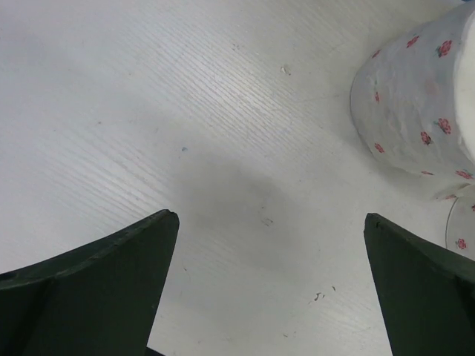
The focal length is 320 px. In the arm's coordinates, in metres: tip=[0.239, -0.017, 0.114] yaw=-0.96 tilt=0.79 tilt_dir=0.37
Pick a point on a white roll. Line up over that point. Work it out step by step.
White roll: pixel (473, 98)
Going straight down, the gripper lands at: (243, 186)
Offset right in the picture ≈ 0.098 m
Offset up in the picture ≈ 0.057 m
Picture right, in the arm's axes = (cos(yaw), sin(yaw)) = (cos(-0.96), sin(-0.96)) = (0.574, -0.819)
Picture up, in the arm's axes = (-sin(yaw), cos(yaw)) = (0.819, 0.574)
Move = offset right * picture right + offset up * picture up = 0.098 * (0.574, -0.819) + 0.057 * (0.819, 0.574) = (0.103, -0.048) m
Goal = tip + move = (0.239, -0.017) + (0.103, -0.048) = (0.342, -0.065) m
Distance to move = sqrt(0.103^2 + (-0.048)^2) = 0.114 m
Lined up before the move (within 0.02 m)? 0.114 >= 0.02, so no
